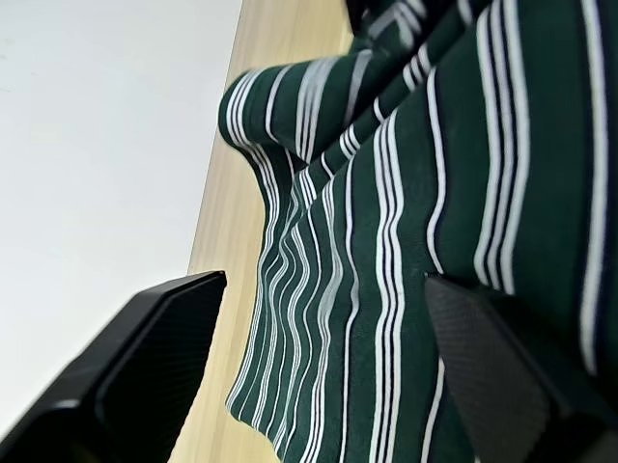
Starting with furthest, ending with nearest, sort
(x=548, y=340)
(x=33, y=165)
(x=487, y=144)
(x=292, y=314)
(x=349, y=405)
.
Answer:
(x=33, y=165) > (x=292, y=314) > (x=349, y=405) > (x=487, y=144) > (x=548, y=340)

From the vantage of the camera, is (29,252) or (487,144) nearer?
(487,144)

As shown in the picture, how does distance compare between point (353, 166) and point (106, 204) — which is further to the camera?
point (106, 204)

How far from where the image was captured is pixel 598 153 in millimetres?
66

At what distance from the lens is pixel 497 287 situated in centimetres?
7.7

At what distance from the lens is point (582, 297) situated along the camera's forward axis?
0.067 metres

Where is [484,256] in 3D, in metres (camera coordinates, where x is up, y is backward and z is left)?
(-0.001, -0.085, -0.049)

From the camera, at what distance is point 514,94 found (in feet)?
0.266

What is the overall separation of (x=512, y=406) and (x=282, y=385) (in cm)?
14.6

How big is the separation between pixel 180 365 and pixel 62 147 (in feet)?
2.310

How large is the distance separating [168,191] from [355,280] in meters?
0.651

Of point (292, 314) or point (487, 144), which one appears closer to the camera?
point (487, 144)

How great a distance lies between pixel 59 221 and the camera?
1.848ft

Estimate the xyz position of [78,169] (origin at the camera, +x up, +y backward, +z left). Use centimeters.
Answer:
(16.2, -57.6, 46.3)

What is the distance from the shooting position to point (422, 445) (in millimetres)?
98

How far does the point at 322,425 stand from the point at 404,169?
0.121 m

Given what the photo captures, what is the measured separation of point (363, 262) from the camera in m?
0.126

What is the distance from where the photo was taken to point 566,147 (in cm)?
7.1

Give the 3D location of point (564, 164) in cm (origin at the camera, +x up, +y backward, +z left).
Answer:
(2.1, -7.1, -6.1)

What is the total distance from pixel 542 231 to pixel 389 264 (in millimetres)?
48

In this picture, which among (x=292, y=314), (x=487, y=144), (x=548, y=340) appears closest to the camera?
(x=548, y=340)

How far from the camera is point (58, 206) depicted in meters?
0.561
